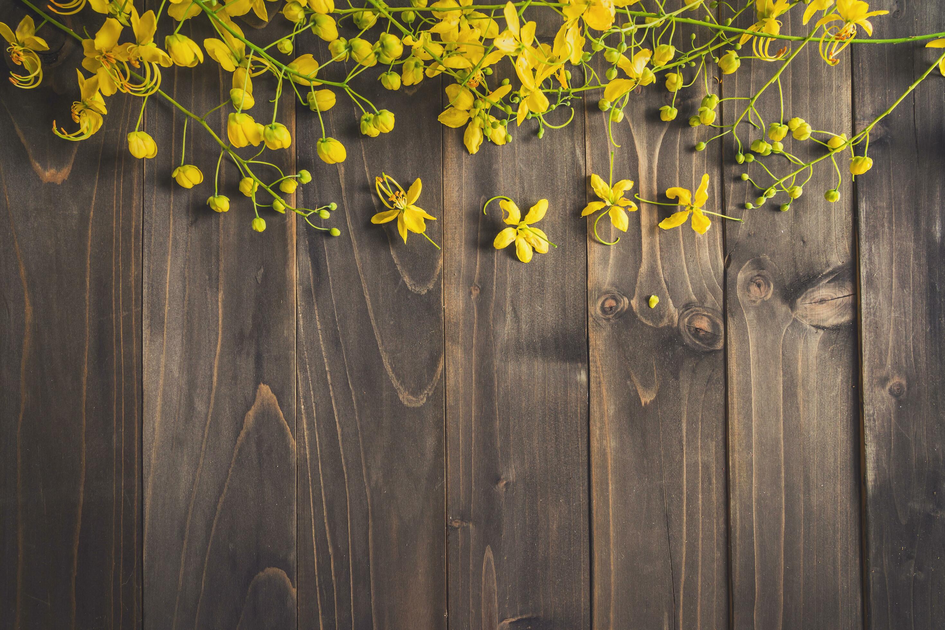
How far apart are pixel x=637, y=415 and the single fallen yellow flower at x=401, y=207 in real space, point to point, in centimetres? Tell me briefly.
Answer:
approx 22.6cm
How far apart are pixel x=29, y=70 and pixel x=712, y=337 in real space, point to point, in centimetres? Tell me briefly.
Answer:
approx 50.7cm
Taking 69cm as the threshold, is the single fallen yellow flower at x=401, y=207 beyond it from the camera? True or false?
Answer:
False
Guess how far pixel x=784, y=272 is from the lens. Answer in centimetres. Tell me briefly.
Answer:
It's about 44.3cm away.
